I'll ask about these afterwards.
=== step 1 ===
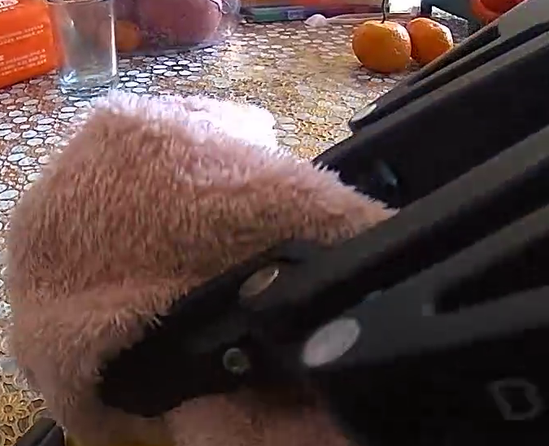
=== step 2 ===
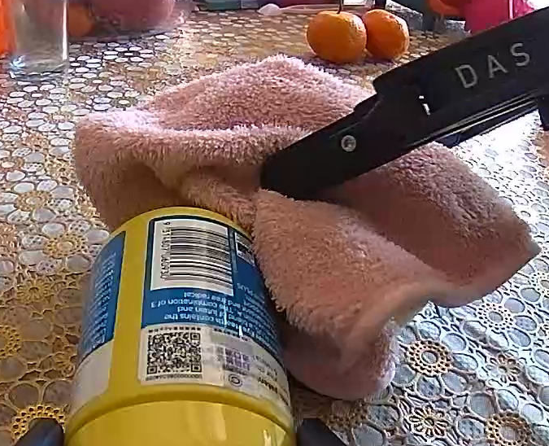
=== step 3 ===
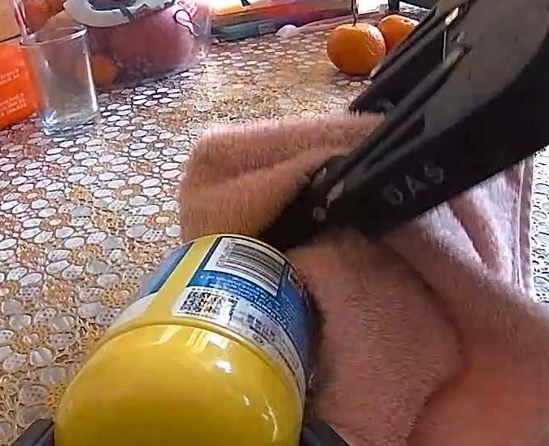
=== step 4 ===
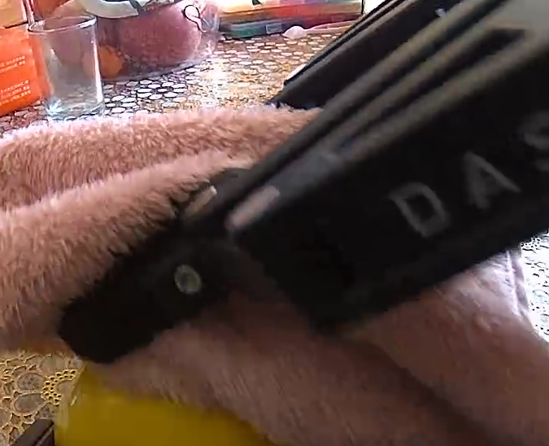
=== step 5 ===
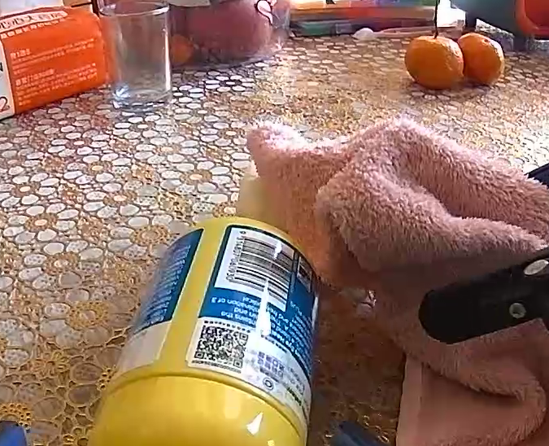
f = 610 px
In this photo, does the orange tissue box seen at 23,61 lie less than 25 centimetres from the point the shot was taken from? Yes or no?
no
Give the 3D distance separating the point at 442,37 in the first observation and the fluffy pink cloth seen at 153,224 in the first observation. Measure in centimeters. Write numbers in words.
forty-nine centimetres
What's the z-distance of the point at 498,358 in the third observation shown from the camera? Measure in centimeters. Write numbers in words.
eighteen centimetres
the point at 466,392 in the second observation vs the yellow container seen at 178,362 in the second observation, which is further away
the point at 466,392 in the second observation
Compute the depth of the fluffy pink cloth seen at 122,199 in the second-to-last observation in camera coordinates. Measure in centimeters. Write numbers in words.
ten centimetres
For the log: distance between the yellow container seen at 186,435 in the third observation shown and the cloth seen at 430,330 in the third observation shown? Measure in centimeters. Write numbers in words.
ten centimetres
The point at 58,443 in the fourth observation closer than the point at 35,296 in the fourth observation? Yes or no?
no
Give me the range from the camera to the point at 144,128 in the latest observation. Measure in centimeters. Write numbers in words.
forty-three centimetres
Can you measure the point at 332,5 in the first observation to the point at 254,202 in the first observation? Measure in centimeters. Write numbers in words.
sixty-two centimetres
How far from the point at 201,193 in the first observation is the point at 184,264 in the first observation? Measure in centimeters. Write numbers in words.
one centimetre
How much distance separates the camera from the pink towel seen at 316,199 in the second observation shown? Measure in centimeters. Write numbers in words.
nineteen centimetres
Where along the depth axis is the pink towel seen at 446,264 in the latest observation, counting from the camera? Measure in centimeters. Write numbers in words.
nineteen centimetres
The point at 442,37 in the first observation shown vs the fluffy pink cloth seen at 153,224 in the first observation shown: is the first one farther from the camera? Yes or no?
yes
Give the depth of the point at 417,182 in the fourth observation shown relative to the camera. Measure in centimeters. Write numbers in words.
six centimetres
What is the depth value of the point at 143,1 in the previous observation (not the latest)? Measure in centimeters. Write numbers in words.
fifty-one centimetres
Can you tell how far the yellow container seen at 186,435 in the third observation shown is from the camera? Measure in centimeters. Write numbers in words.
eleven centimetres
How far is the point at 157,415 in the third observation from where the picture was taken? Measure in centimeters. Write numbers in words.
eleven centimetres
